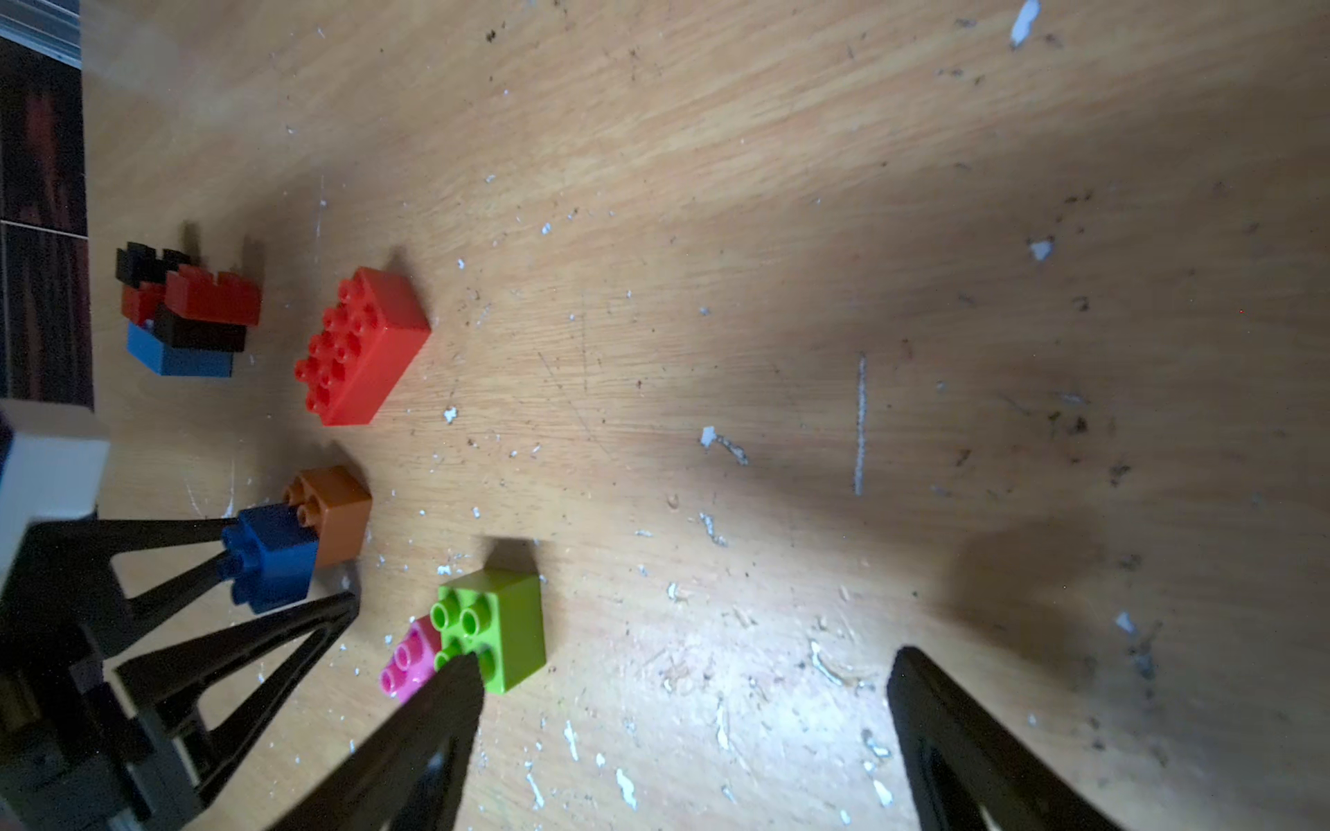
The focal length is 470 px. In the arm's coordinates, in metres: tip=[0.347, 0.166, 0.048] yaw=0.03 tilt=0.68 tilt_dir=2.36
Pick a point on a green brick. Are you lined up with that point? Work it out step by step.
Green brick: pixel (487, 621)
Going straight down, the gripper lands at: (744, 605)
Error right in the picture ≈ -0.082 m
Error up in the picture ≈ -0.014 m
Picture right, in the arm's axes = (cos(yaw), sin(yaw)) = (cos(0.03), sin(0.03)) = (1.000, 0.030)
Picture up, in the arm's axes = (-sin(yaw), cos(yaw)) = (-0.030, 1.000)
Move = error right · picture right + error up · picture up = -0.082 · (1.000, 0.030) + (-0.014) · (-0.030, 1.000) = (-0.082, -0.016) m
Goal = tip + move = (0.347, 0.166) + (-0.082, -0.016) = (0.265, 0.150) m
Distance to move = √((-0.082)² + (-0.016)²) = 0.084 m
Lined up (within 0.02 m)? 0.084 ≥ 0.02, so no
